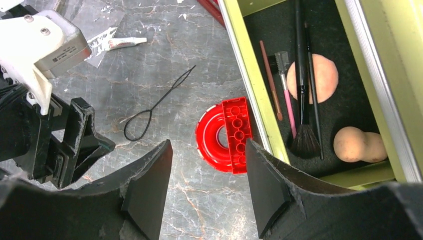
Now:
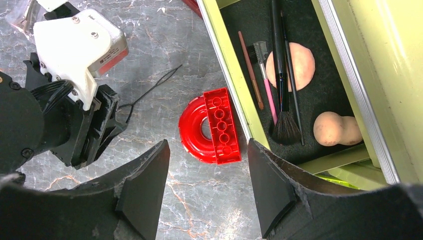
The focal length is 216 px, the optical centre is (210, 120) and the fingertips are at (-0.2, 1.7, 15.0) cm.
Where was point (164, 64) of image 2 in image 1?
[183, 71]
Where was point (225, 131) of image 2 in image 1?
[242, 141]
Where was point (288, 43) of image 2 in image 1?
[311, 54]
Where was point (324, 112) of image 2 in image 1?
[346, 127]
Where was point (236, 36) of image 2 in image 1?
[257, 45]
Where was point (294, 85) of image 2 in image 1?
[315, 98]
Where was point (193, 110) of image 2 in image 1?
[211, 118]
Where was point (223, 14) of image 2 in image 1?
[246, 22]
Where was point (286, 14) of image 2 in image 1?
[309, 25]
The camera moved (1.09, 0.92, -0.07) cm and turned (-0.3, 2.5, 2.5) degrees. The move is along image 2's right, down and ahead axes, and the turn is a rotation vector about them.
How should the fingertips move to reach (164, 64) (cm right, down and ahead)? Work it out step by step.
Match in image 1: (183, 71)
Lens distortion: small
With the camera's turn undone = (183, 71) rotated by (0.3, -2.5, -2.5) degrees = (171, 71)
Shift in x = 171 - 164 = 7 px, too small to triangulate
Estimated depth ≈ 31.3 cm
Right of the camera = (x - centre x) · depth / focal length = (164 - 210) · 31.3 / 216 = -6.7 cm
Down from the camera = (y - centre y) · depth / focal length = (64 - 120) · 31.3 / 216 = -8.1 cm
Offset = (right, down, depth) - fingertips = (-6.7, -8.1, 31.3) - (-0.2, 1.7, 15.0) = (-6.5, -9.8, 16.3) cm
Would the fingertips close on that exact spot? no
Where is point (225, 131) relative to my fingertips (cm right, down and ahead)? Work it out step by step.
Match in image 1: (242, 141)
Lens distortion: small
With the camera's turn undone = (242, 141) rotated by (0.3, -2.5, -2.5) degrees = (233, 139)
Shift in x = 233 - 225 = 8 px, too small to triangulate
Estimated depth ≈ 28.3 cm
Right of the camera = (x - centre x) · depth / focal length = (225 - 210) · 28.3 / 216 = 2.0 cm
Down from the camera = (y - centre y) · depth / focal length = (131 - 120) · 28.3 / 216 = 1.4 cm
Offset = (right, down, depth) - fingertips = (2.0, 1.4, 28.3) - (-0.2, 1.7, 15.0) = (2.2, -0.3, 13.3) cm
Would the fingertips close on that exact spot? no
